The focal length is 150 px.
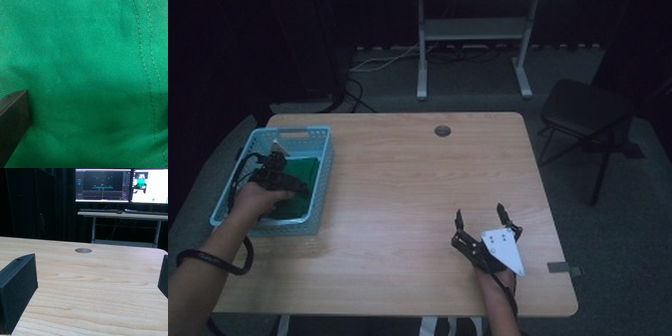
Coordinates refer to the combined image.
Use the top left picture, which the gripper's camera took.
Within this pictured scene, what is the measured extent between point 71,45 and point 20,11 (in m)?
0.031

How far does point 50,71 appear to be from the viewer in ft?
0.270

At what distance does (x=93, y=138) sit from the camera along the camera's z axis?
0.285ft

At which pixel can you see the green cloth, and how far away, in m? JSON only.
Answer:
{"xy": [87, 66], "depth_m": 0.081}

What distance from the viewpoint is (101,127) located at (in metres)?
0.086

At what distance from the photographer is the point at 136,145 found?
0.284 ft

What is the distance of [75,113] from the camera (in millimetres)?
85

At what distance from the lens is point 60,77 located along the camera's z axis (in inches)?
3.25

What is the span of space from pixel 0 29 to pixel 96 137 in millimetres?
79

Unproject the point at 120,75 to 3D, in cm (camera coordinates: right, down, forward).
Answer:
(2.0, -0.4, 8.1)

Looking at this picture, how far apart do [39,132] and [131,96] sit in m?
0.056

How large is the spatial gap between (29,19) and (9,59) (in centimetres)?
2.4

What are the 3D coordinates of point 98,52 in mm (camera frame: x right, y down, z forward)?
(8, -17, 81)

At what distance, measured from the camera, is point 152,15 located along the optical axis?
0.264 ft

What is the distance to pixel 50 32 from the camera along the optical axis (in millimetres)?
81
